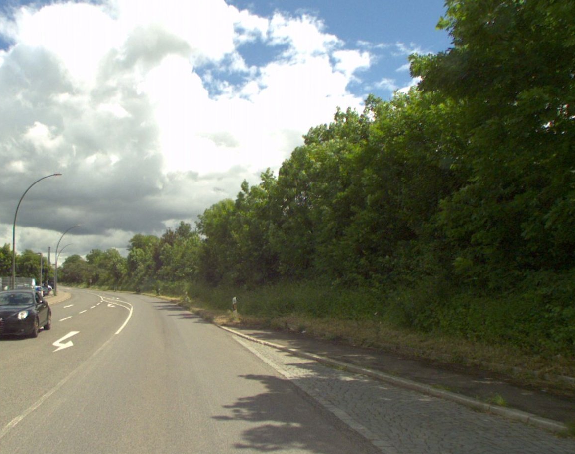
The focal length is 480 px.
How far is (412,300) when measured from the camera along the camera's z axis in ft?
43.7

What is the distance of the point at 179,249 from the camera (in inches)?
2735

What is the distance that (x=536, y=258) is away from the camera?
11.2 m

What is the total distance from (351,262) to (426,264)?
13.6 ft

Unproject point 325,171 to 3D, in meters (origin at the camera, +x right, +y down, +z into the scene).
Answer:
(1.26, -2.10, 20.32)

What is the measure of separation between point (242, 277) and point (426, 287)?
1454 cm

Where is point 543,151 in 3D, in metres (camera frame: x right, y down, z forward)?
(3.51, -1.01, 8.37)

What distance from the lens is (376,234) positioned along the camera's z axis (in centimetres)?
1565

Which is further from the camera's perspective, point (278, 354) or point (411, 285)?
point (411, 285)

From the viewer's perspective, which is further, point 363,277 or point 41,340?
point 363,277

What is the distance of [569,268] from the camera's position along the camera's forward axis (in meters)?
10.0

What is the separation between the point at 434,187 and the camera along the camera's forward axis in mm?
13535

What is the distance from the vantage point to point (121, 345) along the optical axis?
1147 centimetres

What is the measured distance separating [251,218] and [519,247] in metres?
14.8

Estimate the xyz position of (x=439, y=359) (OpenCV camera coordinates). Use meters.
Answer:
(2.77, 2.56, 10.10)

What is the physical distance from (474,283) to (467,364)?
3.11m

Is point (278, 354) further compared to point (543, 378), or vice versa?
point (278, 354)

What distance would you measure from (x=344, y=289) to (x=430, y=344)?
20.7 feet

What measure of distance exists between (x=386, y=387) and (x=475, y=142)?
4113 mm

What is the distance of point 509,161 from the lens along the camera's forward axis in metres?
9.97

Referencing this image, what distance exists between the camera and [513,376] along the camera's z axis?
27.9 ft

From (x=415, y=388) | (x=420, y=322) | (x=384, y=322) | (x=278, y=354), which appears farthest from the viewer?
(x=384, y=322)

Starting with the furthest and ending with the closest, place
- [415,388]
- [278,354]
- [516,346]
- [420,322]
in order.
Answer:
[420,322]
[278,354]
[516,346]
[415,388]
